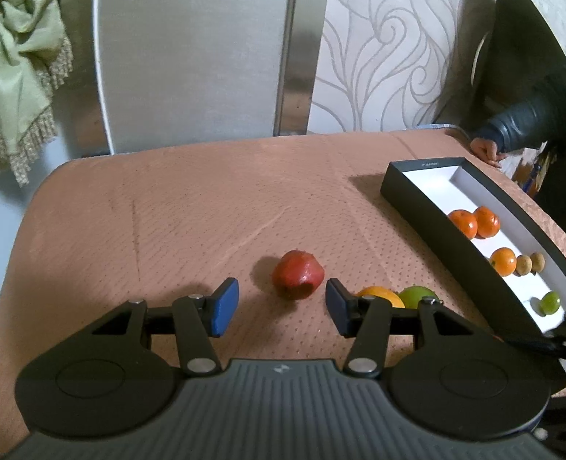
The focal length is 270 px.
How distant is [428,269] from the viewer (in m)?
0.227

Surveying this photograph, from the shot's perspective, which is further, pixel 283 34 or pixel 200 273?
pixel 283 34

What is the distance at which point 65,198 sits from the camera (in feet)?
0.794

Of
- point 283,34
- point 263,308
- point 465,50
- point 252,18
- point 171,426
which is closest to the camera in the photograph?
point 171,426

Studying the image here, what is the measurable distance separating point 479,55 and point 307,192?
2.018ft

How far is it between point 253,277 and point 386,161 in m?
0.279

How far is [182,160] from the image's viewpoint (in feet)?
1.030

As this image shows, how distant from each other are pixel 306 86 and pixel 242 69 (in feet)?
0.364

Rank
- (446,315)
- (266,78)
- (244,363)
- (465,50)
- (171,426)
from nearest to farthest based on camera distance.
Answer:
(171,426) < (244,363) < (446,315) < (266,78) < (465,50)

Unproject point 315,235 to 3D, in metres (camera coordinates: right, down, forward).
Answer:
(0.030, 0.005, 0.245)

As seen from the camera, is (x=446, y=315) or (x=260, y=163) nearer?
(x=446, y=315)

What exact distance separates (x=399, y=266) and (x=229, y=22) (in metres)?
0.379

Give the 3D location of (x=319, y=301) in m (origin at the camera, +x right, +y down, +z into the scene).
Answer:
(0.027, 0.053, 0.196)

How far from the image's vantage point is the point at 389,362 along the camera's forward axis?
0.521ft

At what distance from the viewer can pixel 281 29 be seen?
327 mm

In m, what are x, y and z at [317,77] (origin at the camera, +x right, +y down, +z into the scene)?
(0.065, -0.290, 0.460)

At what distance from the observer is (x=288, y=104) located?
417 millimetres

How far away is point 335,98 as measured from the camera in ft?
1.659

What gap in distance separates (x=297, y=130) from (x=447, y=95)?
0.458 metres

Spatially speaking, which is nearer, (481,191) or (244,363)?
(244,363)

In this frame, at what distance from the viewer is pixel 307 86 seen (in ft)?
1.322

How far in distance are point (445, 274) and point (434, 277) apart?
16 mm

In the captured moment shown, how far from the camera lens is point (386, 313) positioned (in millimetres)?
90
